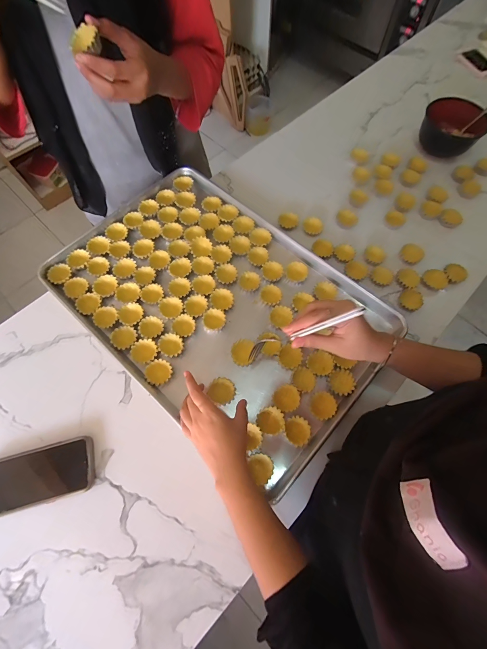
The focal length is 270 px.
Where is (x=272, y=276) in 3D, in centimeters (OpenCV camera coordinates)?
(6.1, -9.6, 56.0)

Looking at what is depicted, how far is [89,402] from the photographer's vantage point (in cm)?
46.7

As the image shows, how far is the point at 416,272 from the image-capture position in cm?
52.6

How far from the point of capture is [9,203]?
5.436 ft

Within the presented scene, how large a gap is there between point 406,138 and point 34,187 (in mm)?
1820

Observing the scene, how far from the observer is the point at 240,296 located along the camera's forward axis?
0.540m

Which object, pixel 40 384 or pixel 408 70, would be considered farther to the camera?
pixel 408 70

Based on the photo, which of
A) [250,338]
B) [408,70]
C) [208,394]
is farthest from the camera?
[408,70]

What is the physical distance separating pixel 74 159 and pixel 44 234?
48.80 inches

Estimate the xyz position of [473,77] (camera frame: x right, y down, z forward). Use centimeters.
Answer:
(61.7, -65.8, 73.7)

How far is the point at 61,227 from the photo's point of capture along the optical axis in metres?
1.591

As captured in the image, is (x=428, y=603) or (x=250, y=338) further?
(x=250, y=338)

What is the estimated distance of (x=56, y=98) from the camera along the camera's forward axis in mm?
515

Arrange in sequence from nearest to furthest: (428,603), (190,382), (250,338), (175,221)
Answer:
(428,603), (190,382), (250,338), (175,221)

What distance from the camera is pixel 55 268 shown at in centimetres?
54.6

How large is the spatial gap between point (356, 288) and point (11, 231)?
1915mm

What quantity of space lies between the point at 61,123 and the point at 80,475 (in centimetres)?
63.9

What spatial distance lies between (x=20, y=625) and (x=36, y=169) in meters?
1.858

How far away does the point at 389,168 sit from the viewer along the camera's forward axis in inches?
24.68

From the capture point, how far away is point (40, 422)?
1.491 ft

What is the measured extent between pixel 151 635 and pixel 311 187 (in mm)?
926

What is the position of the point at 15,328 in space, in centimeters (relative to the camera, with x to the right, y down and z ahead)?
(-42.0, 0.9, 51.8)
